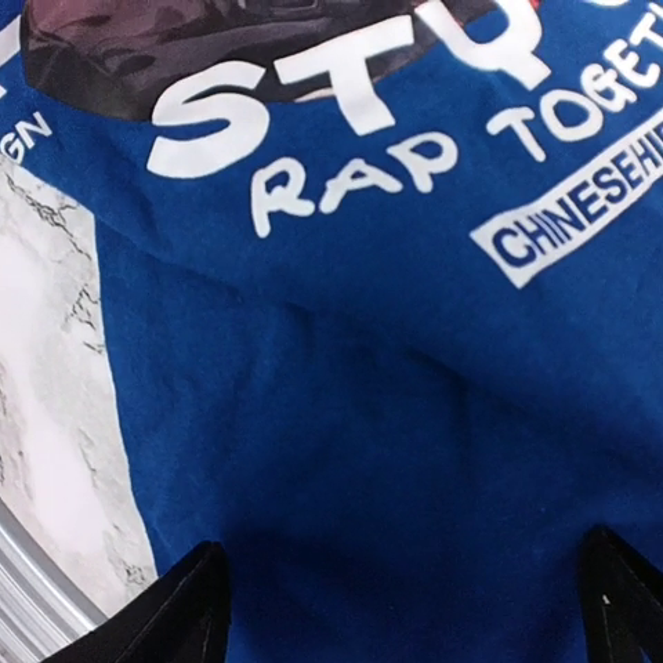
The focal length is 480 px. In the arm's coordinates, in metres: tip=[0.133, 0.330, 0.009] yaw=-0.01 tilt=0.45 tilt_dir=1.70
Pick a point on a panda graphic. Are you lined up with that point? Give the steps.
Panda graphic: pixel (102, 55)
Where the gripper would land: (403, 567)
Offset right in the picture ≈ -0.066 m
Offset up in the picture ≈ 0.114 m
Picture right, in the arm's axes = (cos(yaw), sin(yaw)) = (cos(-0.01), sin(-0.01)) = (1.000, -0.010)
Picture up, in the arm's axes = (-sin(yaw), cos(yaw)) = (0.010, 1.000)
Move = offset right · picture right + offset up · picture up = -0.066 · (1.000, -0.010) + 0.114 · (0.010, 1.000) = (-0.065, 0.115) m
Goal = tip + move = (0.133, 0.330) + (-0.065, 0.115) = (0.068, 0.445) m
Length of the move = √((-0.065)² + 0.115²) = 0.132 m
Lined up (within 0.02 m)? 0.132 ≥ 0.02, so no
